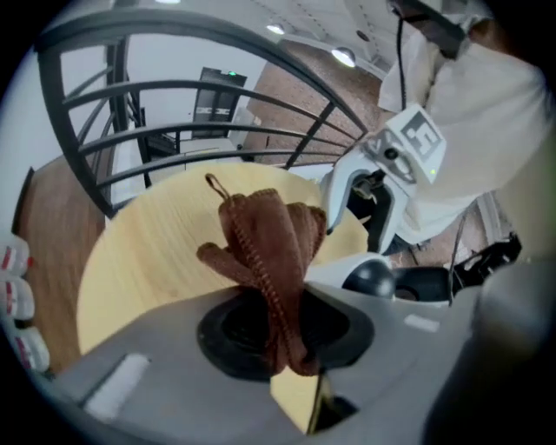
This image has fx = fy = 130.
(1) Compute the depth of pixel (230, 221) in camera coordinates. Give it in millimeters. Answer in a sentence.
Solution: In this image, the depth of pixel (230, 221) is roughly 91 millimeters.
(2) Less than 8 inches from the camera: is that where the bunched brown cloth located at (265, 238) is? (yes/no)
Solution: Yes
